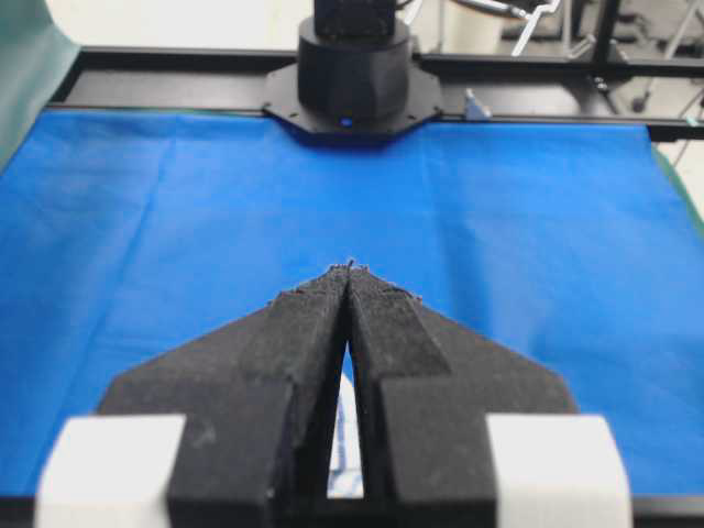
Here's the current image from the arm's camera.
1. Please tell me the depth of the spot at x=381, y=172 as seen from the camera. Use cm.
About 72.5 cm.
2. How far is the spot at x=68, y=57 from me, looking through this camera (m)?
About 0.864 m.
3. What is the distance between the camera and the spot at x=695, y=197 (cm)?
About 70.0 cm.
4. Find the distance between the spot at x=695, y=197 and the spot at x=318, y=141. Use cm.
About 39.4 cm.
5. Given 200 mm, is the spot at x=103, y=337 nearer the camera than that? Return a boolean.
True
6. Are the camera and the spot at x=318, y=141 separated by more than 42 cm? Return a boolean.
True
